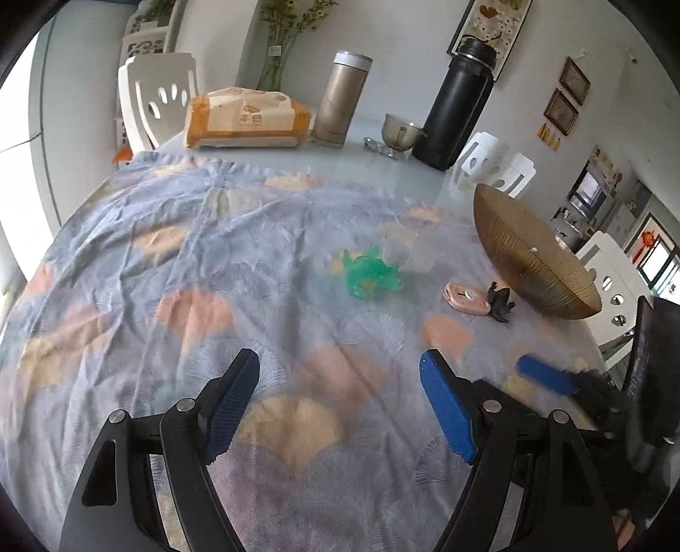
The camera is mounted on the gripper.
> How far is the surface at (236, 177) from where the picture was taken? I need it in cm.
Roughly 26.9 cm.
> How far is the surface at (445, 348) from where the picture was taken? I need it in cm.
Roughly 19.0 cm.
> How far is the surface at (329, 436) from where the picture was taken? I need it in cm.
Roughly 12.3 cm.
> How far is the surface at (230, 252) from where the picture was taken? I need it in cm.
Roughly 19.0 cm.
